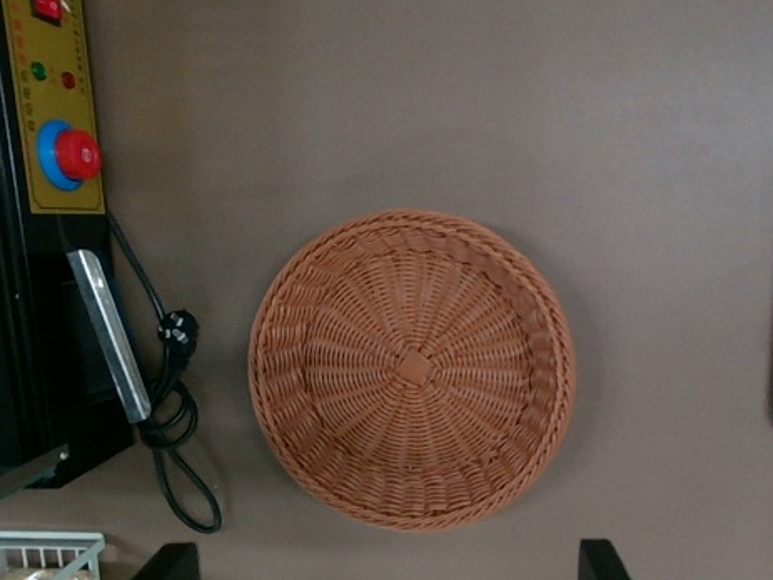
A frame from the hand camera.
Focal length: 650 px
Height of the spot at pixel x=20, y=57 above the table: 4 in
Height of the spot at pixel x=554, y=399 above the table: 2 in
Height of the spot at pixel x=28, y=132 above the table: 4 in
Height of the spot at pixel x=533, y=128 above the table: 0 in
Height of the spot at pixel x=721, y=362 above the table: 0 in
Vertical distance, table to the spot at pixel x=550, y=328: 2 in
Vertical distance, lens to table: 24 in
